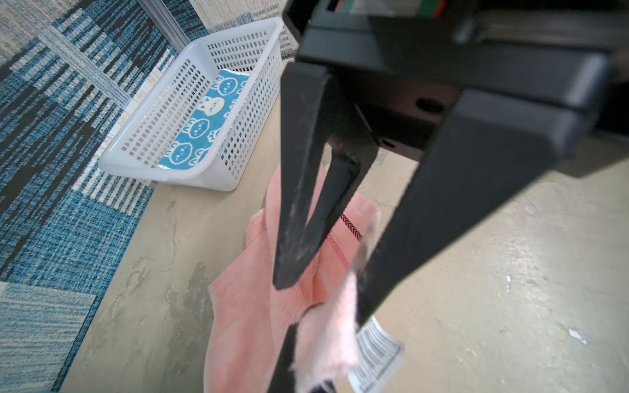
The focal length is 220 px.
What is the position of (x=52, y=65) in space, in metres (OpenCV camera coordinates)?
(-0.417, -0.195, 0.367)

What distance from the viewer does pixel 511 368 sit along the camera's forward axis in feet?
0.598

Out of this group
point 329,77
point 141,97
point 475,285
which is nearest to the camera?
point 329,77

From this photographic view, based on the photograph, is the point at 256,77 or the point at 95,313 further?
the point at 95,313

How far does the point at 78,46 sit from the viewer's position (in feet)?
1.312

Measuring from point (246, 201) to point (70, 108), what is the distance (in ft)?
1.137

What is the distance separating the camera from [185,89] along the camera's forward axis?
19.87 inches

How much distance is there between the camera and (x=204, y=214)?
1.263ft

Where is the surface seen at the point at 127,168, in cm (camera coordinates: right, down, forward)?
(-26.4, -2.9, 33.3)

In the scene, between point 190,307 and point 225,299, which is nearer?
point 225,299

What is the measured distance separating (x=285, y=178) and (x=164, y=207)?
1.457 ft

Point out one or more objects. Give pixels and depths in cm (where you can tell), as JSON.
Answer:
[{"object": "blue rabbit-print towel", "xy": [204, 119], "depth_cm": 46.5}, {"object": "white barcode tag", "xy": [378, 360]}]

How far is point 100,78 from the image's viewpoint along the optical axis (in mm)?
431

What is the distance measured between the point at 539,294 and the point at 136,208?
24.84 inches

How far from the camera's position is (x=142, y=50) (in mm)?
509

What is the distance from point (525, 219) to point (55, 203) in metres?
0.645

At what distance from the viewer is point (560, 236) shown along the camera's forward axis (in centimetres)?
21.2

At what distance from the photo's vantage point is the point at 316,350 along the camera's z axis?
7.1 centimetres
